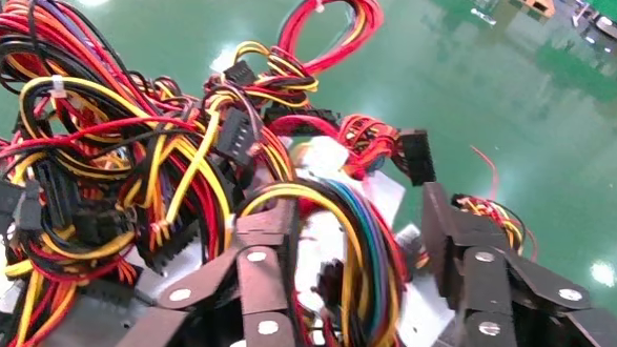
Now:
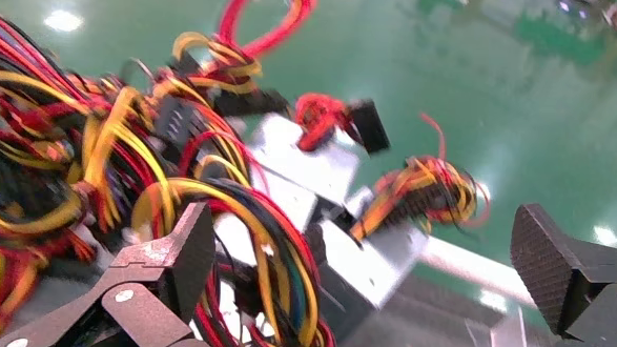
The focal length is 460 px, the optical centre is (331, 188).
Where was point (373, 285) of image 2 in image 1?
[416, 334]
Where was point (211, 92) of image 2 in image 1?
[265, 105]
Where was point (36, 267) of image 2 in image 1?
[75, 287]
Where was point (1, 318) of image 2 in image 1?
[33, 338]
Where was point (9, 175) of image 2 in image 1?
[65, 189]
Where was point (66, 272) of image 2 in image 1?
[105, 294]
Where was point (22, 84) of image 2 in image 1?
[91, 94]
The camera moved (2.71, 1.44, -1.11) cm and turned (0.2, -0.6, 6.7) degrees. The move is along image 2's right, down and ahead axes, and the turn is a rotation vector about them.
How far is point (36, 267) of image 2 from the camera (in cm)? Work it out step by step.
Same point in image 1: (75, 287)
Lens distortion: small
With the camera's turn undone = (75, 287) rotated by (-0.2, 0.6, -6.7) degrees = (94, 317)
Shift in x = 94 − 36 = 58 px
Pixels from centre = 94 − 331 = -237 px
Depth = (focal length × move right − pixels from centre × move ahead) ÷ shift = (460 × 2.71 − (-237) × (-1.11)) ÷ 58 = (1246.6 − 263.07) ÷ 58 = 983.53 ÷ 58 = 17.0 cm
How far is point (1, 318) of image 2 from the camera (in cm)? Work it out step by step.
Same point in image 1: (33, 338)
Lens distortion: small
With the camera's turn undone = (33, 338) rotated by (-0.2, 0.6, -6.7) degrees = (59, 372)
Shift in x = 59 − 1 = 58 px
Pixels from centre = 59 − 331 = -272 px
Depth = (focal length × move right − pixels from centre × move ahead) ÷ shift = (460 × 2.71 − (-272) × (-1.11)) ÷ 58 = (1246.6 − 301.92) ÷ 58 = 944.68 ÷ 58 = 16.3 cm
